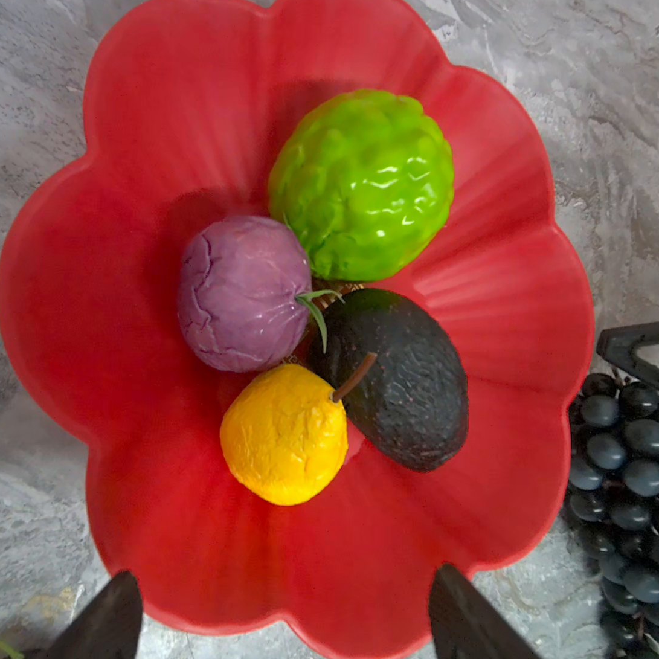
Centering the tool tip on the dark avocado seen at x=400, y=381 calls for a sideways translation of 0.05 metres right.
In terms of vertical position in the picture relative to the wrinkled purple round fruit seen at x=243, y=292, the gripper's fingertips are further down.
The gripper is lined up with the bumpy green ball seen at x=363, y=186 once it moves 0.03 metres right and 0.07 metres up.
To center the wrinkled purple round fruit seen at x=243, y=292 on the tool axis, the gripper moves 0.01 metres left and 0.04 metres up.
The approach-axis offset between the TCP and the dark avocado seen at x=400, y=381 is 0.08 metres.
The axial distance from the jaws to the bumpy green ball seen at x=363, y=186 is 0.10 metres.
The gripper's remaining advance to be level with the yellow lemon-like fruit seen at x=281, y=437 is 0.06 metres.
